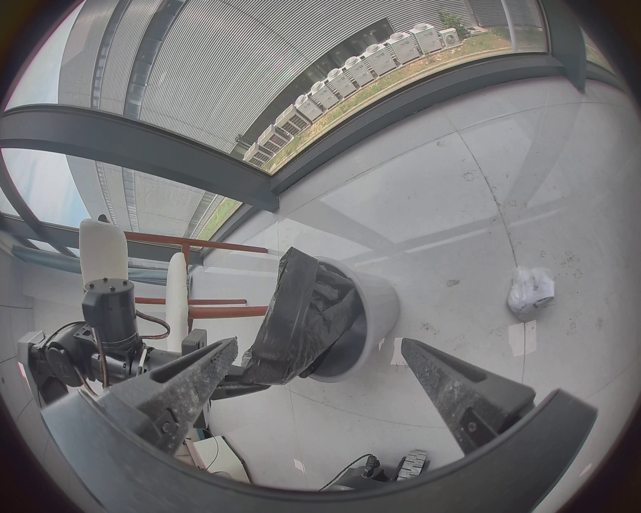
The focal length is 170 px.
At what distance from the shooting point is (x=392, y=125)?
18.91 inches

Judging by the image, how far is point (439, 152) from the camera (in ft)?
1.251

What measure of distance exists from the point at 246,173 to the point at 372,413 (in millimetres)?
1047

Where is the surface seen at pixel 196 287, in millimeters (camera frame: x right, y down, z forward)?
(-1569, 373, 1909)

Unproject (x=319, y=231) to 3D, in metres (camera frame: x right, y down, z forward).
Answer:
(0.000, -0.098, 0.638)

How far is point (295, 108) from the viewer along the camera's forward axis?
1.700 ft

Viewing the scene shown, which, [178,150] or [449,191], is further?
[178,150]

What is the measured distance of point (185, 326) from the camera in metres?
0.299

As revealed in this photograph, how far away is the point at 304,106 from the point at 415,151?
1.396ft

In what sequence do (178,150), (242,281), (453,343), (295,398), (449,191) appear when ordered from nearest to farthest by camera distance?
(453,343) → (449,191) → (178,150) → (295,398) → (242,281)

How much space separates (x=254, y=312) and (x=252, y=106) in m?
0.693

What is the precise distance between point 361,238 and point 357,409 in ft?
1.815

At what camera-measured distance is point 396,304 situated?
1.336ft

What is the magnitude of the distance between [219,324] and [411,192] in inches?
60.69

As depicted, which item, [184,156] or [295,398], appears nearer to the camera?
[184,156]

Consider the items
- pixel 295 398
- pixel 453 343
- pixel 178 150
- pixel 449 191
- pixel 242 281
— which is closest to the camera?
pixel 453 343

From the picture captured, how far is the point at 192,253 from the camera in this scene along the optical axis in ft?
5.447

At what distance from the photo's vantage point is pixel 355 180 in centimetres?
56.0

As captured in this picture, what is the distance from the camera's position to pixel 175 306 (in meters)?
0.302

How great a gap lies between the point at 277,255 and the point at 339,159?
19.58 inches

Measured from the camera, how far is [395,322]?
1.353 ft

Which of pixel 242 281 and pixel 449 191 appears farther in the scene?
pixel 242 281

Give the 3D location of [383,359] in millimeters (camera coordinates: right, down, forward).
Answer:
(179, 285, 424)
